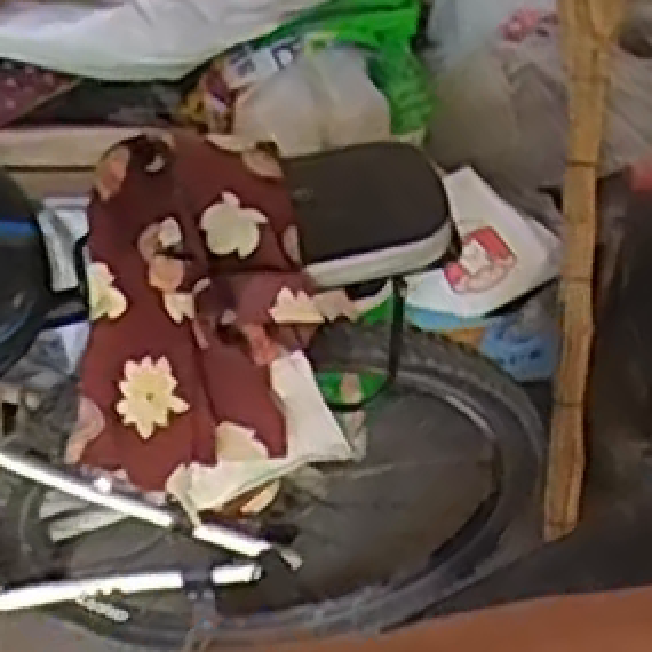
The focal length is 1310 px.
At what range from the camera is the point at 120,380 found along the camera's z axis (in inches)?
44.72

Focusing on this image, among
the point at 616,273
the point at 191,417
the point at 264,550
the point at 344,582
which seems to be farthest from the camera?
the point at 616,273

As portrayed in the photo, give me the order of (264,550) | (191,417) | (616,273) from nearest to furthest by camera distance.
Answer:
(191,417)
(264,550)
(616,273)

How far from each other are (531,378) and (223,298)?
96.4 centimetres

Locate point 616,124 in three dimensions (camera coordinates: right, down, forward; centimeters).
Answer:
(41.6, -28.9, 185.9)

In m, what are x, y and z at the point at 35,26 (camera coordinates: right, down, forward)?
(-0.370, -0.383, 1.707)

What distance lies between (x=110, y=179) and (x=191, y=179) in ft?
0.239

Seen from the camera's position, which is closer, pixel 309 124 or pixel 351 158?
pixel 351 158

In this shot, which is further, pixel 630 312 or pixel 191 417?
pixel 630 312

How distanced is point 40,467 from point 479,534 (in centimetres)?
56.6

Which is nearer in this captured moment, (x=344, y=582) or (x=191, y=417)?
(x=191, y=417)

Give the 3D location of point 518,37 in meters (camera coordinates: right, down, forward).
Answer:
(0.276, -0.415, 1.871)

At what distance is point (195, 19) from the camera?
168.1cm

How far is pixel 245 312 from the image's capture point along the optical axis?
1.118 m

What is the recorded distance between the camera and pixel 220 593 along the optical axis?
4.905ft

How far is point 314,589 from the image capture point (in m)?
1.677

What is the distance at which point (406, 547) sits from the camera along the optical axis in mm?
1727

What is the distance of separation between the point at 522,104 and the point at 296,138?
0.342 metres

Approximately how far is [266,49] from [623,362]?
657mm

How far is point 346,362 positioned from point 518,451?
0.283 meters

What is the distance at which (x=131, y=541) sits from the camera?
1.563 metres

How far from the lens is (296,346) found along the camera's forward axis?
1150 mm

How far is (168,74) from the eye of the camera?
5.715 ft
